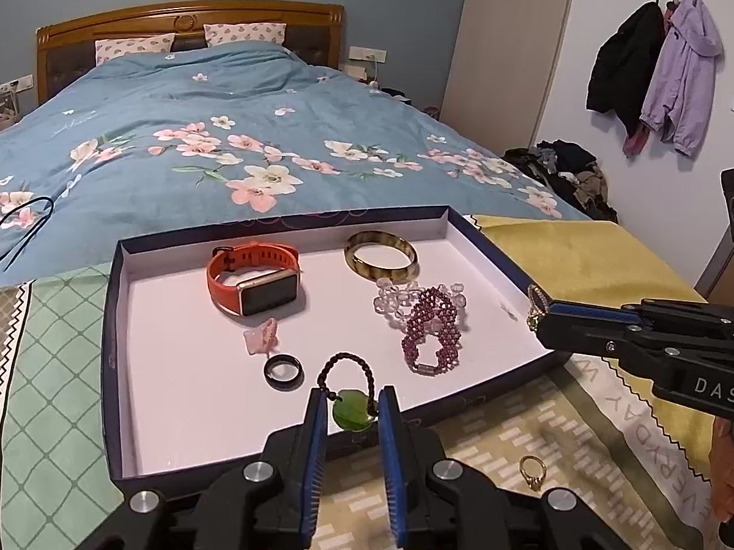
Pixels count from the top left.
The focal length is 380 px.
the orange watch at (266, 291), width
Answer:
around 63 millimetres
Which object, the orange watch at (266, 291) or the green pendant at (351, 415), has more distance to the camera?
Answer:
the orange watch
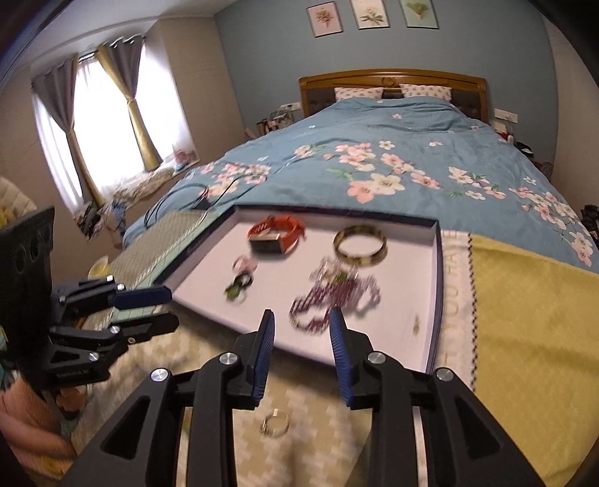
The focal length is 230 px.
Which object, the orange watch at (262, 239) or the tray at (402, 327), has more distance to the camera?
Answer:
the orange watch
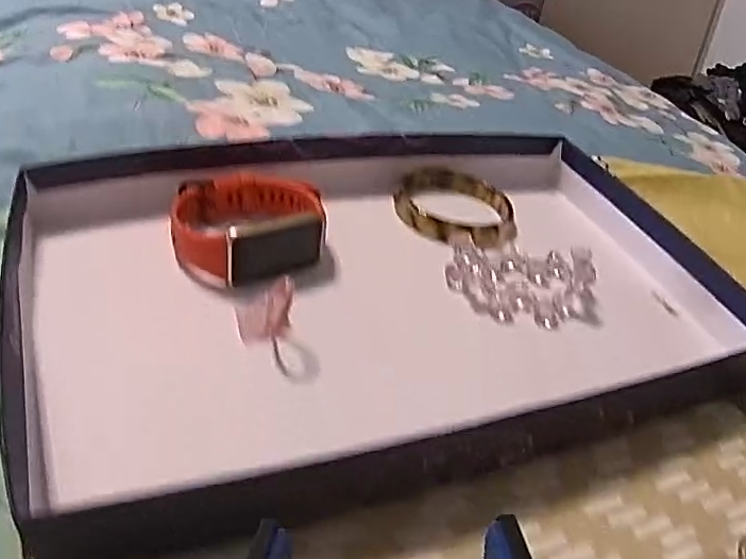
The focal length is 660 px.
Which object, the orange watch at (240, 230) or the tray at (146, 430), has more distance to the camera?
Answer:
the orange watch
